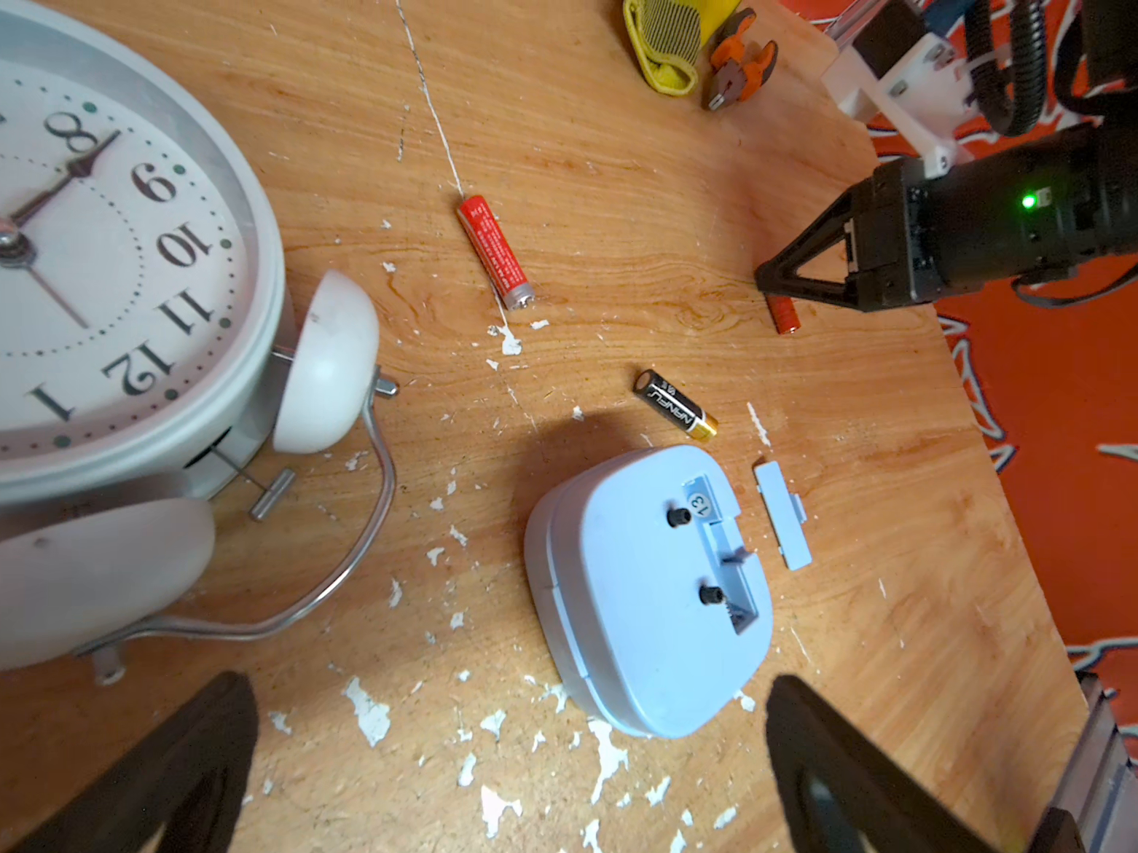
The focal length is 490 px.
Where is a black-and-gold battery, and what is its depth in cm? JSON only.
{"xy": [653, 387], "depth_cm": 24.1}
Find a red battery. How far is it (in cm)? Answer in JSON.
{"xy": [478, 220], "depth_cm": 21.1}
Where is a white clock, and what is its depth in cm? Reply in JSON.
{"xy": [55, 307], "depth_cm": 10.2}
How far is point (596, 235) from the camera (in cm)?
26.8
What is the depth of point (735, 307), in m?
0.32
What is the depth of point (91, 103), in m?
0.12
